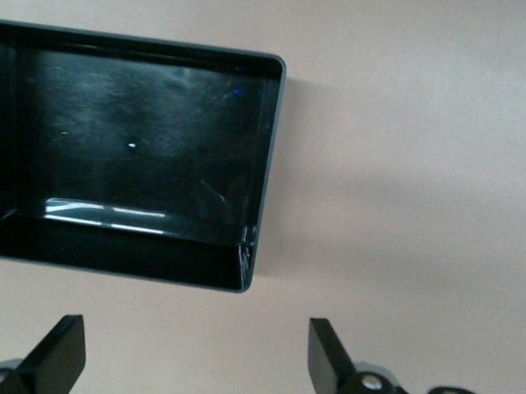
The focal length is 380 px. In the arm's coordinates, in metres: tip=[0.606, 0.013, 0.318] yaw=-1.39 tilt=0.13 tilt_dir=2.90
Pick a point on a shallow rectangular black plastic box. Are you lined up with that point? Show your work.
Shallow rectangular black plastic box: at (110, 153)
Going straight down, the gripper lands at: (227, 176)
Gap right in the image ≈ -0.147 m
Gap up in the image ≈ 0.031 m
Image right, in the arm's axes = (cos(yaw), sin(yaw)) = (cos(-1.39), sin(-1.39)) = (0.180, -0.984)
Image up, in the arm's axes = (-sin(yaw), cos(yaw)) = (0.984, 0.180)
Move = gap right × image right + gap up × image up = -0.147 × (0.180, -0.984) + 0.031 × (0.984, 0.180) = (0.004, 0.150) m
Target = tip + move = (0.606, 0.013) + (0.004, 0.150) = (0.610, 0.163) m
Distance to move = √(0.004² + 0.150²) = 0.150 m
Lined up (within 0.02 m)? 0.150 ≥ 0.02, so no
